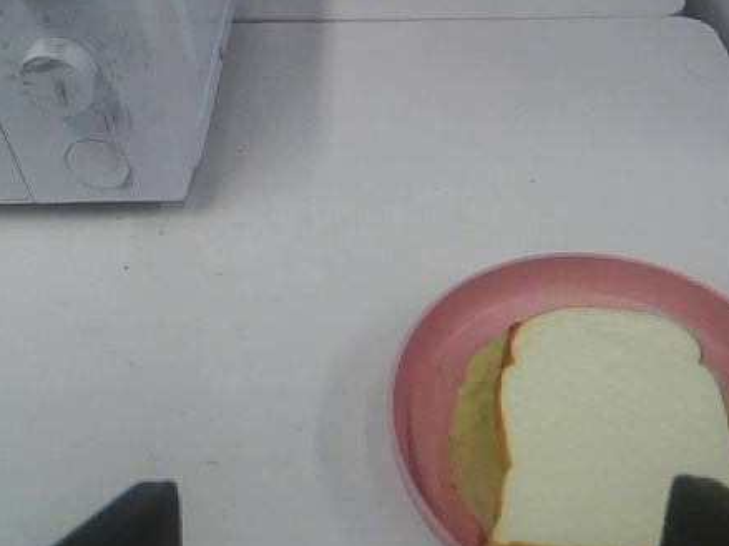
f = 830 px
Q: Looking at the round button at column 95, row 163, how wide is it?
(A) 3.5cm (B) 1.0cm (C) 1.9cm (D) 0.6cm
A: (A)
Q: Say which is nearer to the lens: the round button at column 95, row 163 or the pale yellowish sandwich.
(A) the round button (B) the pale yellowish sandwich
A: (B)
